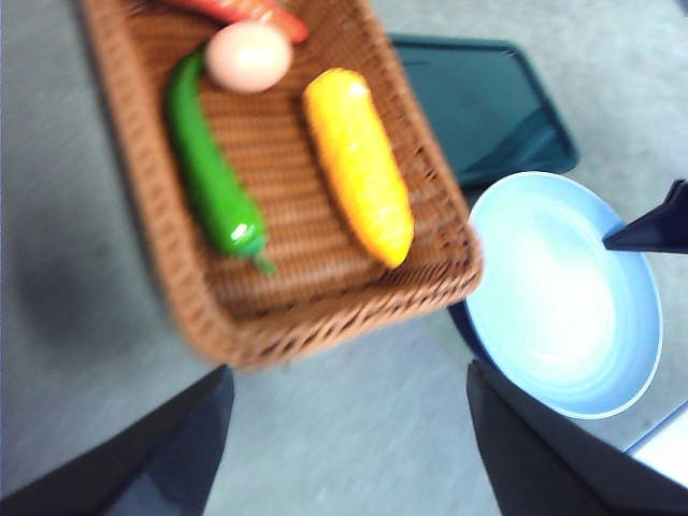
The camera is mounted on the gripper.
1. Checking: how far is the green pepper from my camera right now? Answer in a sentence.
In this image, the depth of the green pepper is roughly 0.28 m.
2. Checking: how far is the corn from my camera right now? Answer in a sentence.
In this image, the depth of the corn is roughly 0.32 m.
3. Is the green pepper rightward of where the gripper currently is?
no
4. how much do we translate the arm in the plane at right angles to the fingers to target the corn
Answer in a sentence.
Aiming the tool tip at the corn without moving forward requires 0.00 m right and 0.02 m up.
